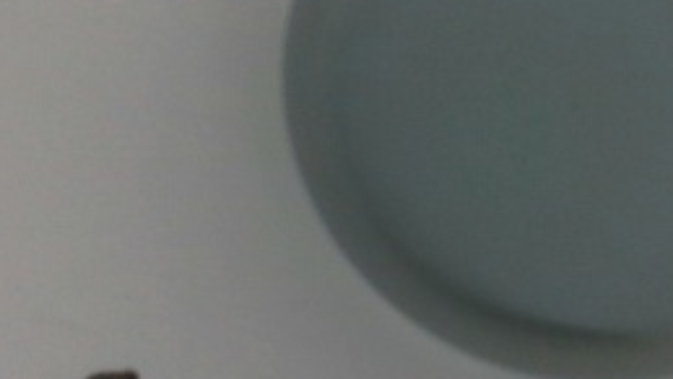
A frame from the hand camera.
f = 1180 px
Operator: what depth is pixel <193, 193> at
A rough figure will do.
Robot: 14 inches
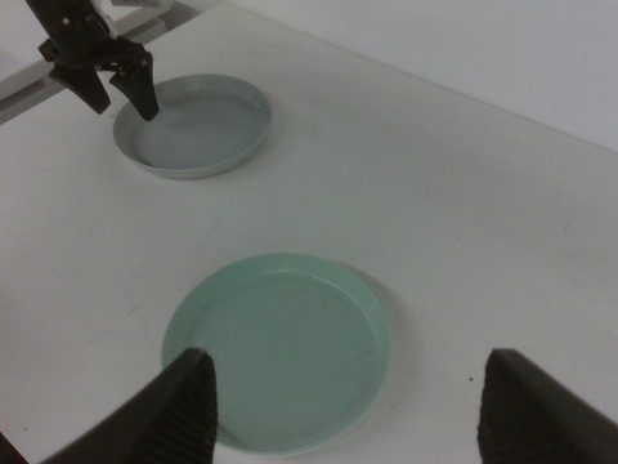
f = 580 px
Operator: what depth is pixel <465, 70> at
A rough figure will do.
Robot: 27 inches
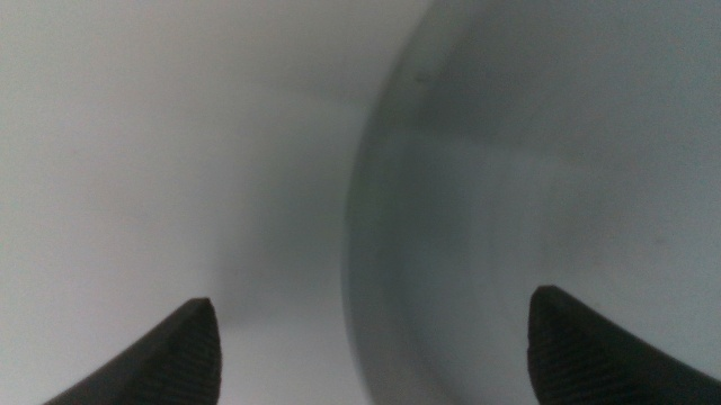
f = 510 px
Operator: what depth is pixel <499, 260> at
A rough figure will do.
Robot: 6 inches
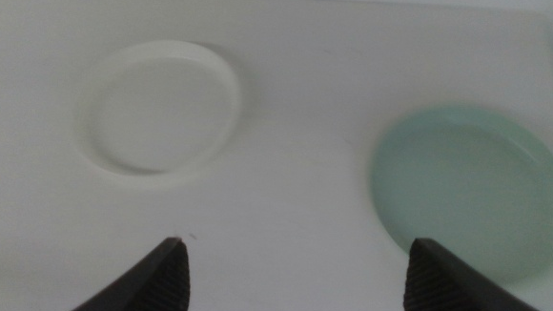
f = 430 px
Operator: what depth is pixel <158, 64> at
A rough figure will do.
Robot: 21 inches
